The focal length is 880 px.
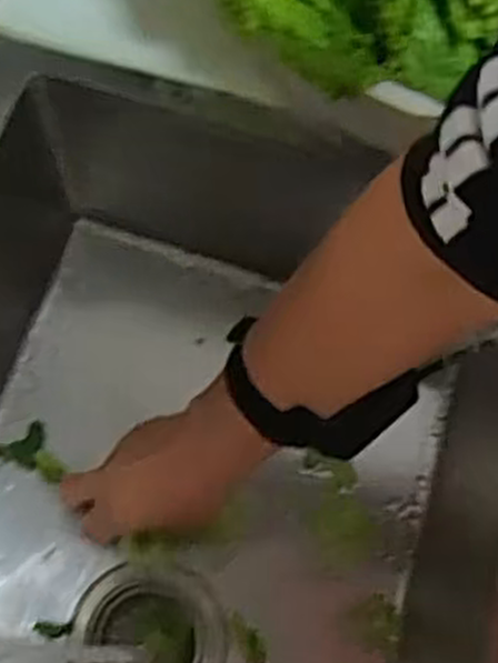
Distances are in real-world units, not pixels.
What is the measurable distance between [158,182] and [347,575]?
314 millimetres

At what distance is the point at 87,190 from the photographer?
67.3 cm

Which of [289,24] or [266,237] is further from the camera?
[266,237]

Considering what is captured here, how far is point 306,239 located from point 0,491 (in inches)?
11.38

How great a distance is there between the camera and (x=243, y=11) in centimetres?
45.9

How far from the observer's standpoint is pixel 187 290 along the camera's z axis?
2.324 feet

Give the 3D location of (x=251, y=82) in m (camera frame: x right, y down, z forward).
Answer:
(0.002, -0.159, 0.552)

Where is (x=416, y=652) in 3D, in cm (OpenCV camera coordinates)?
(11.8, 22.7, 64.3)

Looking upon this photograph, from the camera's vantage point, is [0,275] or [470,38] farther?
[0,275]

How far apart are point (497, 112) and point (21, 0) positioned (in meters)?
0.420

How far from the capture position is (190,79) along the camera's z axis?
55.2 centimetres

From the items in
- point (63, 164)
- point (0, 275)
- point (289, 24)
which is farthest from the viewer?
point (0, 275)

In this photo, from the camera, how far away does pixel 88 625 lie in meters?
0.632

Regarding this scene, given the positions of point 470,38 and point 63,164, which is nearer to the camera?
point 470,38

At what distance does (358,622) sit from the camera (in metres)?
0.639

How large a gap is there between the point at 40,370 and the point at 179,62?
0.266m

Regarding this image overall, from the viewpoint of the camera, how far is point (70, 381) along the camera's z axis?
2.247 feet

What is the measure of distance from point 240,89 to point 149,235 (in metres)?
0.188

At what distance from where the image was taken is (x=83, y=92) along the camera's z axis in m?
0.551

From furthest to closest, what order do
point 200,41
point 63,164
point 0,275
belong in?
point 0,275
point 63,164
point 200,41

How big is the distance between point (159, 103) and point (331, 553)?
0.340 metres

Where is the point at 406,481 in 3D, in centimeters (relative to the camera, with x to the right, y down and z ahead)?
(11.6, 11.0, 66.3)

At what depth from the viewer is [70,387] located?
2.243 feet
